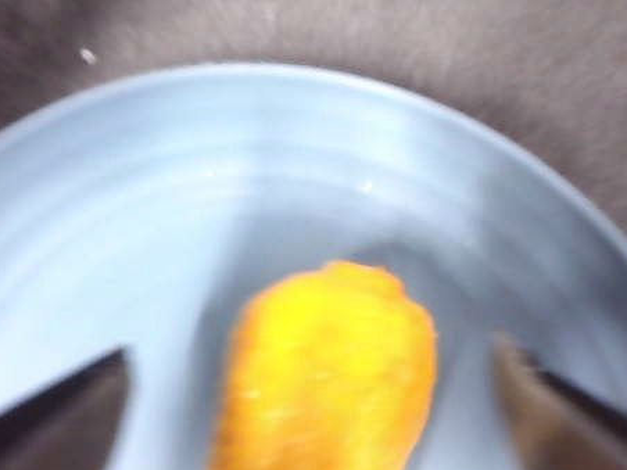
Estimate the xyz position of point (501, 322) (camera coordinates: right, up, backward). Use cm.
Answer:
(4.2, -2.0, -14.0)

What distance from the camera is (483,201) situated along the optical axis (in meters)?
0.136

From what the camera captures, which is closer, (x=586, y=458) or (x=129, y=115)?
(x=586, y=458)

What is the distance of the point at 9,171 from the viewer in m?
0.143

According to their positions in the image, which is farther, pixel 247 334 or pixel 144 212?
pixel 144 212

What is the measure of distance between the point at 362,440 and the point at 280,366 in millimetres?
19

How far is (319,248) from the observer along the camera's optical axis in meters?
0.148

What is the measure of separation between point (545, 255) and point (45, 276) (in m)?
0.117

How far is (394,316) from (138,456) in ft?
0.245

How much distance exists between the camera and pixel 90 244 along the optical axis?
0.153 meters

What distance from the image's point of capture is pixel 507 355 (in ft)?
0.416

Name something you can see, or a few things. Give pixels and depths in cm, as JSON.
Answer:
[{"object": "corn", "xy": [326, 422], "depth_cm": 11.0}, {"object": "plate", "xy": [208, 186], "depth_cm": 15.0}]

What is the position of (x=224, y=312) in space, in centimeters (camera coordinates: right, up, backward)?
(-2.1, -1.9, -14.9)

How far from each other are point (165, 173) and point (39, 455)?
0.244 ft

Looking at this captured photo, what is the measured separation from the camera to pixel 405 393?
11.4cm

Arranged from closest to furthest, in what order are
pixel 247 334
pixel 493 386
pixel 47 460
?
pixel 47 460, pixel 247 334, pixel 493 386

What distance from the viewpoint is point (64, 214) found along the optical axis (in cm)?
15.0

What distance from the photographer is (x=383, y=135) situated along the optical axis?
13.8 cm
